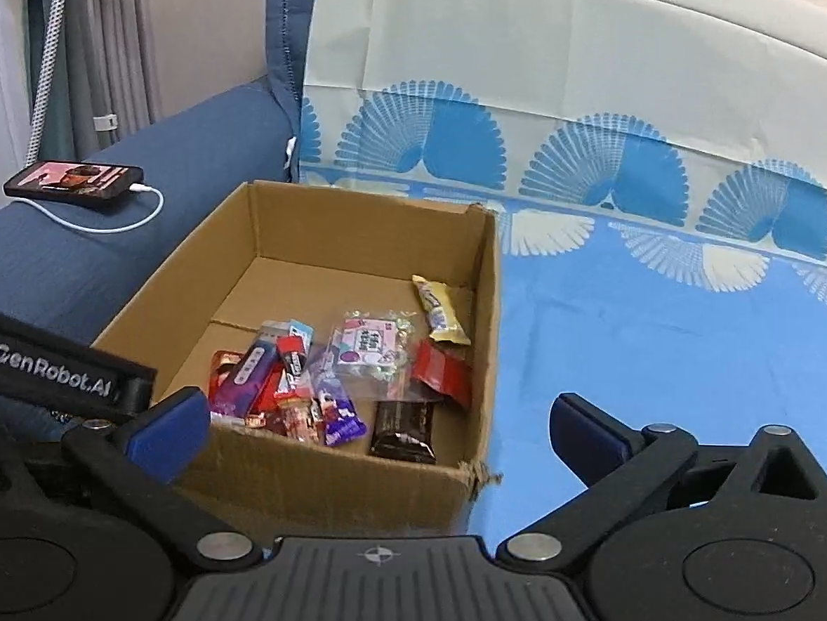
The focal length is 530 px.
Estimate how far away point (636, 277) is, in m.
0.652
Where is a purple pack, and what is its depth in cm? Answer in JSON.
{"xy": [246, 373], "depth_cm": 43.4}
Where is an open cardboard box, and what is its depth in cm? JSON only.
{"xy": [351, 482], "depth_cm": 28.5}
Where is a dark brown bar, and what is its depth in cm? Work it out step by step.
Location: (404, 429)
Edge pixels: (373, 426), (431, 433)
Size in pixels = √((431 - 373)² + (433 - 426)²) = 58 px
Physical size ≈ 4.5 cm
Depth = focal length × physical size / size in pixels = 530 × 4.5 / 58 = 41.1 cm
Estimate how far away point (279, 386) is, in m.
0.438
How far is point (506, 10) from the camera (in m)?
0.701
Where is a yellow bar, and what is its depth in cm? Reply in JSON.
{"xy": [440, 318], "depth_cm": 50.9}
